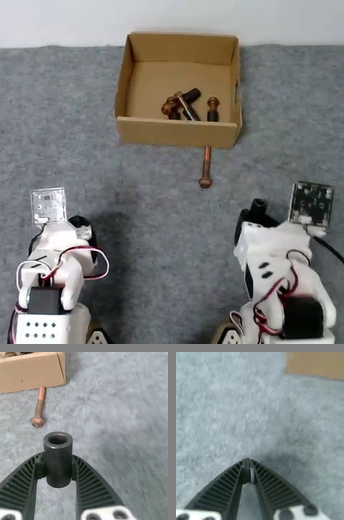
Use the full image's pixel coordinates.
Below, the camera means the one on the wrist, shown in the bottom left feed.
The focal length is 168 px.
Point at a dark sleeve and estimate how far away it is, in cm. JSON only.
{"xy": [57, 457], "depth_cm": 11.3}
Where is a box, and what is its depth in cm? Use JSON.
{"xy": [1, 372], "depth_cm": 25.5}
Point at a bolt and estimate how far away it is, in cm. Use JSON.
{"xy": [37, 408], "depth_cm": 26.2}
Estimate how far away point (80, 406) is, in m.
0.26
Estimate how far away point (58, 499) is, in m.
0.21
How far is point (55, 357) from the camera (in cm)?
23.0
